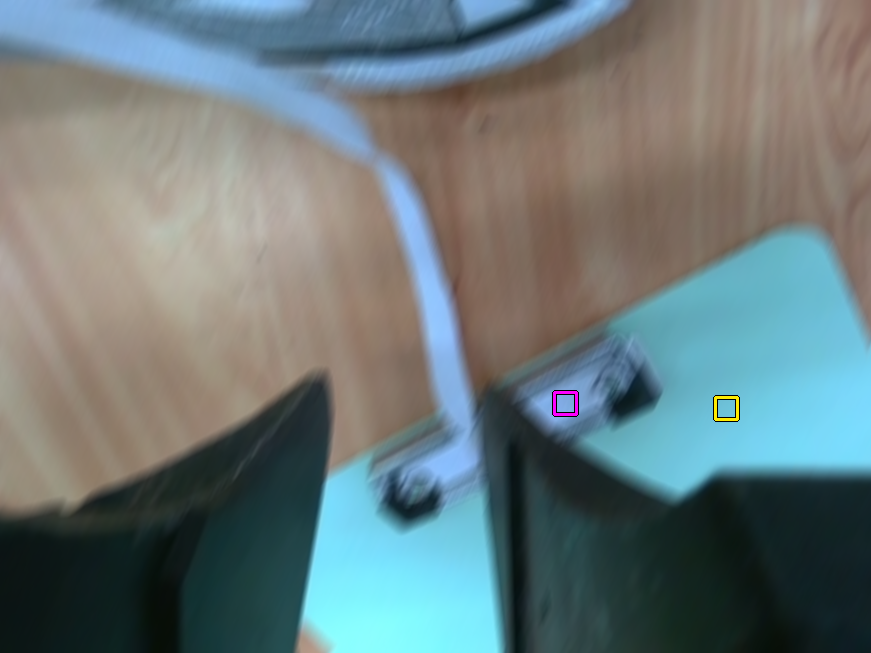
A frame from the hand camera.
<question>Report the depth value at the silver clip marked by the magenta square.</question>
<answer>18.2 cm.</answer>
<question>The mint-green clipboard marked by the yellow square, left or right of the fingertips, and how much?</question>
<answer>Right: 10.3 cm.</answer>
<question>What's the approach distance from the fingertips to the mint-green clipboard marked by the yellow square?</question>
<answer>1.7 cm.</answer>
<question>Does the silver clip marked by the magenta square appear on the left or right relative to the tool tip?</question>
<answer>Right.</answer>
